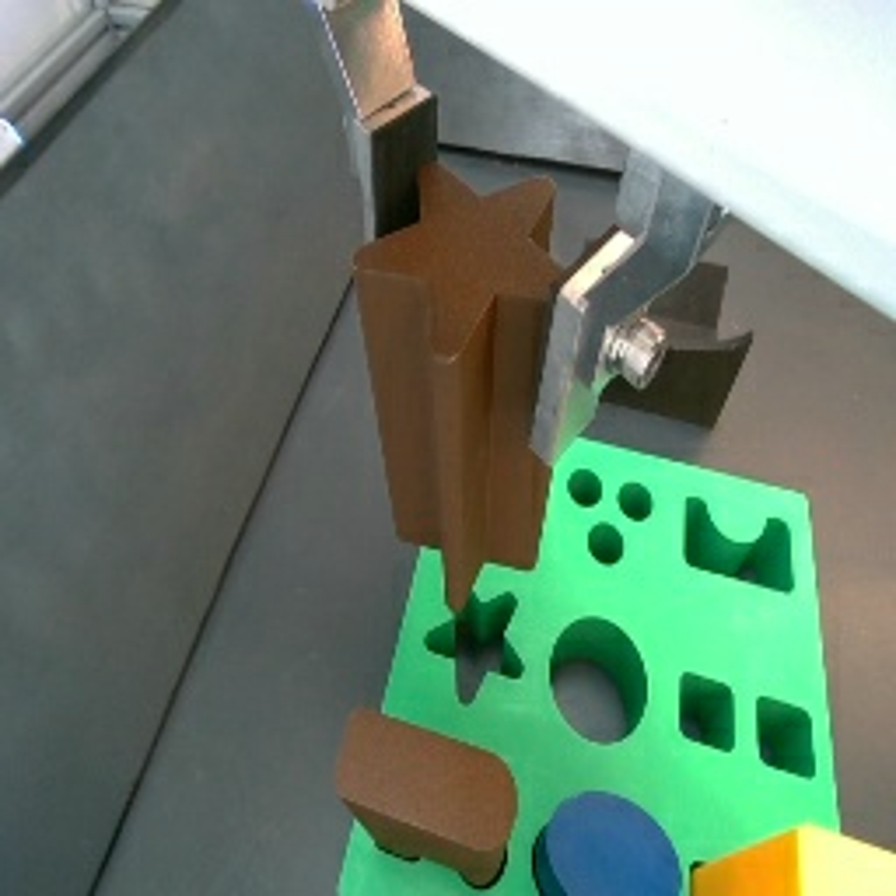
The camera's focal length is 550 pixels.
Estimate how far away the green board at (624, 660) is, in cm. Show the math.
Physical size ≈ 23.8 cm
Edges: (391, 684), (819, 641)
Apparent size = √((819 − 391)² + (684 − 641)²) = 430 px
Depth = focal length × physical size / apparent size = 550 × 23.8 / 430 = 30.4 cm
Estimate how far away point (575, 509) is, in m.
0.344
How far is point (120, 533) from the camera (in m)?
0.343
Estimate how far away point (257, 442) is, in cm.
42.0
